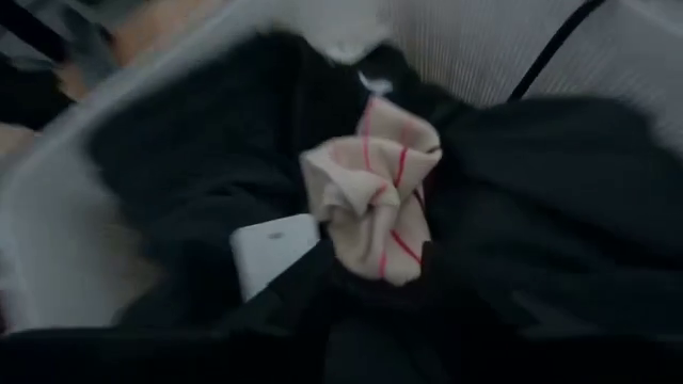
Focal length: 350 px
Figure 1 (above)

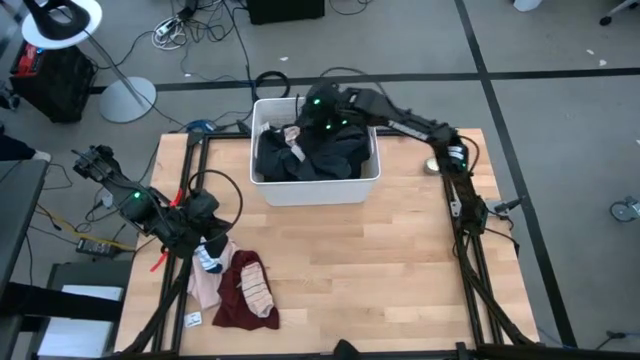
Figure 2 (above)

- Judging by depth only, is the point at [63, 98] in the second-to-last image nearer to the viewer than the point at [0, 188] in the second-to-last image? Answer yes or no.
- no
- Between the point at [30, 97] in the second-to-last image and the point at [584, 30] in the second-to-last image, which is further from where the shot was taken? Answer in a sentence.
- The point at [30, 97] in the second-to-last image is more distant.
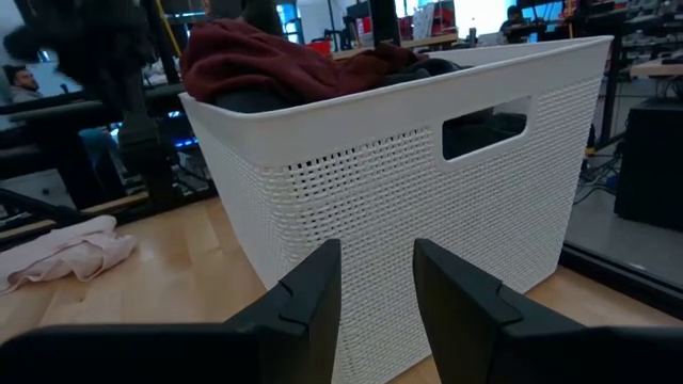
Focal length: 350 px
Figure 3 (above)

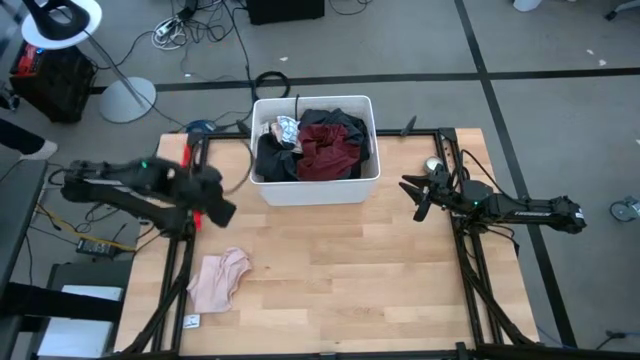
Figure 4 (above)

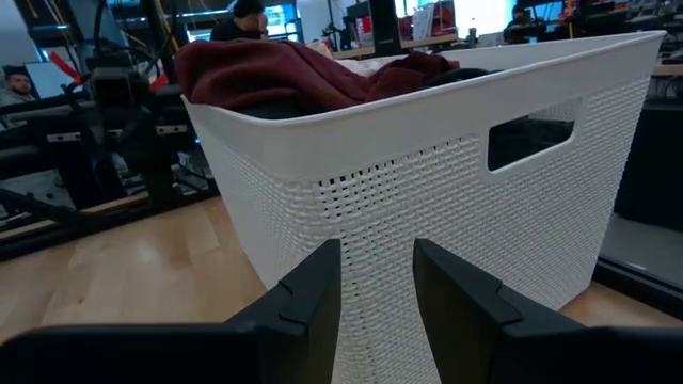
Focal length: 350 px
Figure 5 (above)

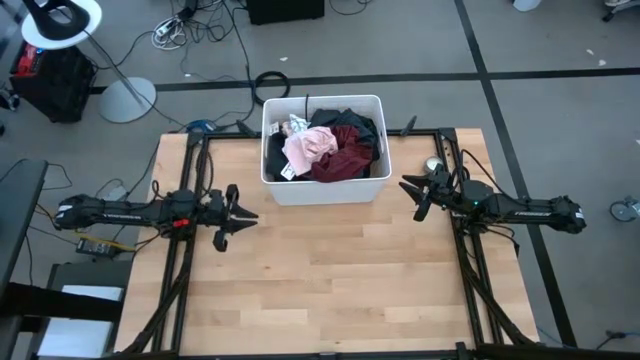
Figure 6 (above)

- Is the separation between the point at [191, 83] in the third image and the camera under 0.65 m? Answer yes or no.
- yes
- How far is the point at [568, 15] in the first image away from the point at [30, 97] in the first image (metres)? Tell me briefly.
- Just about 0.492 m.
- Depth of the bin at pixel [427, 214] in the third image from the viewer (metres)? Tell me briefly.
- Close to 0.223 m.
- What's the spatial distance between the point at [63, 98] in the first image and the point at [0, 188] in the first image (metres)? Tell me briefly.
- About 0.323 m, straight-line.
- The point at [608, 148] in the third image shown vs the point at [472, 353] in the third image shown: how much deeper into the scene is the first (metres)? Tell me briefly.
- Approximately 2.413 m.
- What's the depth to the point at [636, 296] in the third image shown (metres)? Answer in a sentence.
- The depth is 0.308 m.
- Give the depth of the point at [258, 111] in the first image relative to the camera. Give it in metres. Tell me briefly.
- Roughly 0.173 m from the viewpoint.
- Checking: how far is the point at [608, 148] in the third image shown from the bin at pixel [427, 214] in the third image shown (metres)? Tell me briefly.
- Approximately 2.953 m.
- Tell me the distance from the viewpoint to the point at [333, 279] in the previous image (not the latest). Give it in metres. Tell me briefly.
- Close to 0.081 m.
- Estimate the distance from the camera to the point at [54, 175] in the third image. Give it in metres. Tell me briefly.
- About 0.924 m.
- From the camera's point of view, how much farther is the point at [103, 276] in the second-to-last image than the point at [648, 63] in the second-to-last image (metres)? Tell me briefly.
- About 0.269 m further away.
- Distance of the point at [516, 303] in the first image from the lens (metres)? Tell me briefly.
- Close to 0.065 m.
